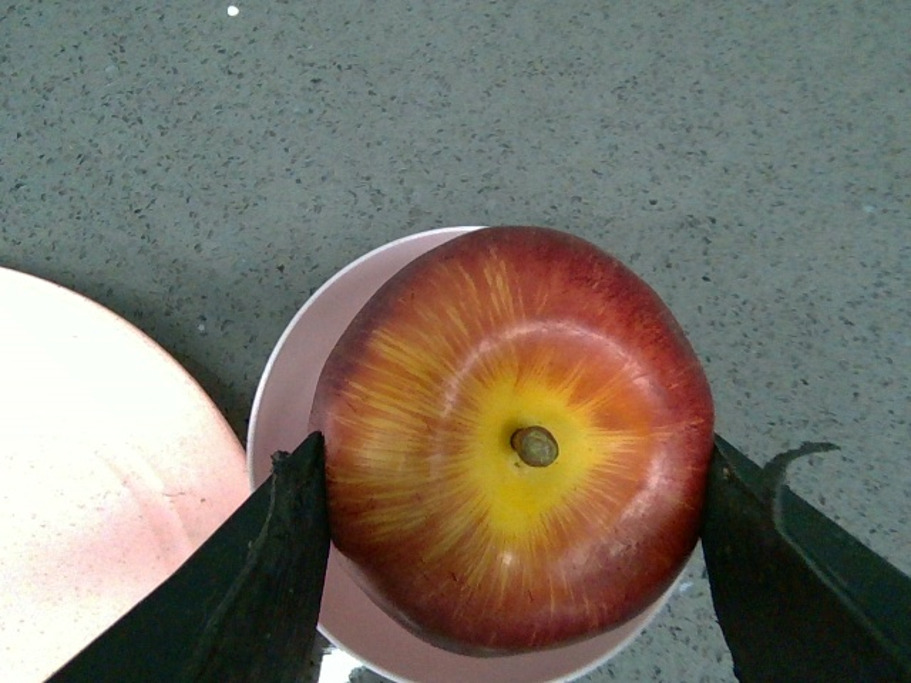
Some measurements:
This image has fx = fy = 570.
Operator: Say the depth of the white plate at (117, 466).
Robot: I'd say 16.9 cm.
